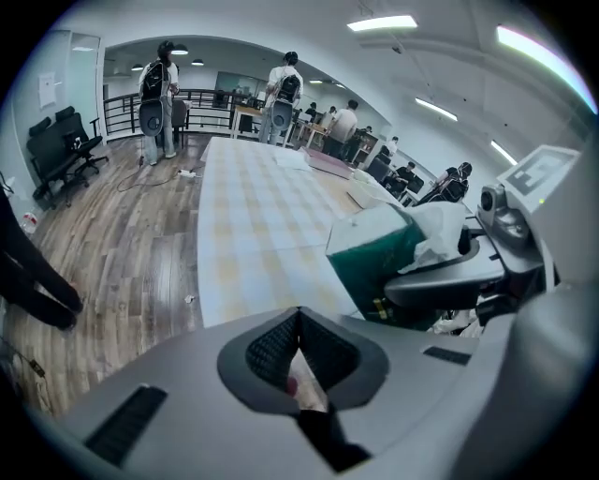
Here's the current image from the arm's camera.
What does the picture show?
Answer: A fisheye view from a gripper shows a table with a checked cloth and a green-and-white box in an office-like room with several people in the background.
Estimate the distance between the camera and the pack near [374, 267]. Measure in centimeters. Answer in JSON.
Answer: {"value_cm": 10.6}
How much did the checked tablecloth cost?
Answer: Can't tell from the photo.
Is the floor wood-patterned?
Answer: Yes, it is.
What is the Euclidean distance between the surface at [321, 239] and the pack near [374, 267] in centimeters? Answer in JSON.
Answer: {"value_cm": 18.9}
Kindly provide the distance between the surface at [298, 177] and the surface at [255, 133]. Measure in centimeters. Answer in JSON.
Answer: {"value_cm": 346.3}
